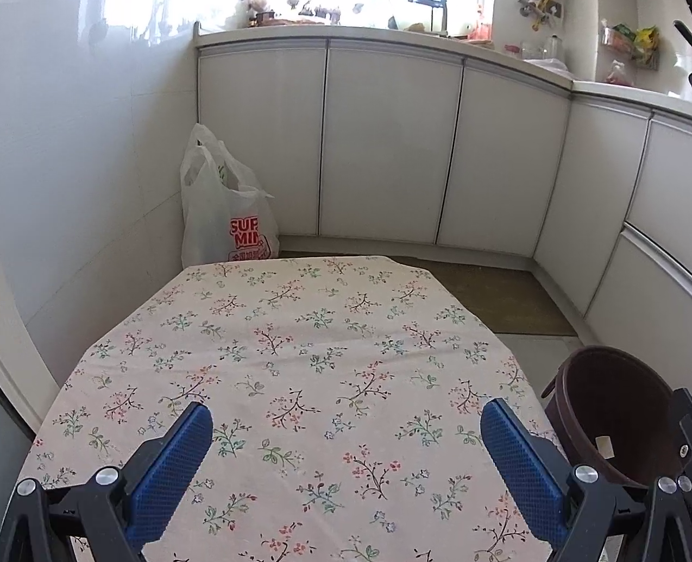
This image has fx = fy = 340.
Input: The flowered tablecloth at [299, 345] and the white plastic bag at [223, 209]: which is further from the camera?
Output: white plastic bag
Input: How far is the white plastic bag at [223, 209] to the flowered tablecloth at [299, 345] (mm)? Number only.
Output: 575
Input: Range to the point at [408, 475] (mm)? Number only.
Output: 268
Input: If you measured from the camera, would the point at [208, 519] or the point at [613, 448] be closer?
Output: point at [208, 519]
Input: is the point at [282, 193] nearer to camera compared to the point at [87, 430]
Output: no
